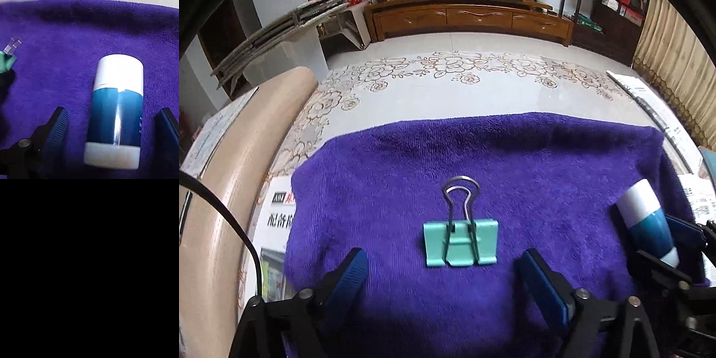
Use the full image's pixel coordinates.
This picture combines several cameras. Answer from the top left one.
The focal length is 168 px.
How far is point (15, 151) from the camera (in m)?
0.06
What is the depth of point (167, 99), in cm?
13.1
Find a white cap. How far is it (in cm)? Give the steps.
Pixel: (119, 73)
Edge pixels: (96, 71), (143, 76)
Span in pixels = √((143 - 96)² + (76 - 71)²) = 47 px
Physical span ≈ 3.2 cm
Depth = focal length · physical span / span in pixels = 168 · 3.2 / 47 = 11.4 cm
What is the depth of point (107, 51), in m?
0.16
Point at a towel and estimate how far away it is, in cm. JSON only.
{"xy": [164, 34], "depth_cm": 15.2}
